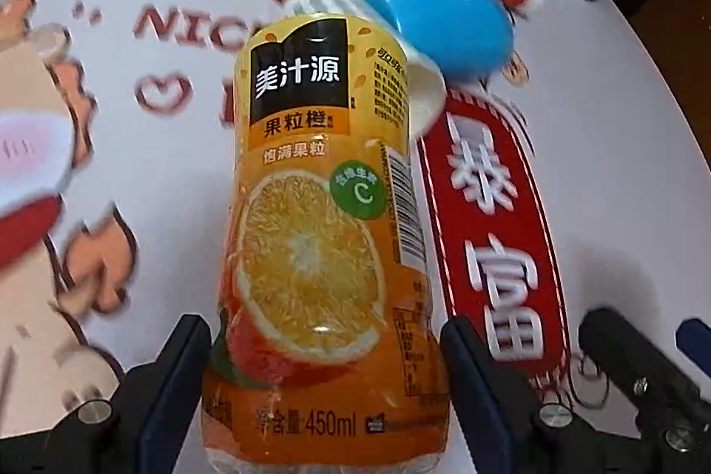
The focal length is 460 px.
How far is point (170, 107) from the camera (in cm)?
22.2
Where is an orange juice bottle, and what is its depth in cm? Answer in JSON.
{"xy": [328, 371], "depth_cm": 8.8}
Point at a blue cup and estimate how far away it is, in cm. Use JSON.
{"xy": [455, 27], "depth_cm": 25.6}
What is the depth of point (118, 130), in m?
0.21
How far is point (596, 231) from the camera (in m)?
0.30
